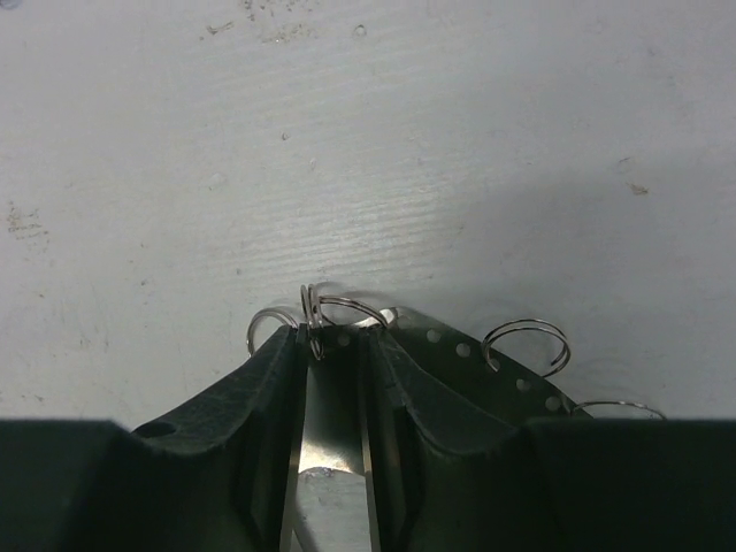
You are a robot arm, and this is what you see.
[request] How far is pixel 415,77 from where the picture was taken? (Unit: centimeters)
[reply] 14.9 centimeters
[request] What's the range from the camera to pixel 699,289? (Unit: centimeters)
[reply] 13.8 centimeters
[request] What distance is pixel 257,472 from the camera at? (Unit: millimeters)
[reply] 74 millimeters
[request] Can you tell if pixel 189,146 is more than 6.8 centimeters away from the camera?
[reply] yes
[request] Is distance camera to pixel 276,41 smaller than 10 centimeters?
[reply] no
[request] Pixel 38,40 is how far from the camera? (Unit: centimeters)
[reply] 17.4 centimeters
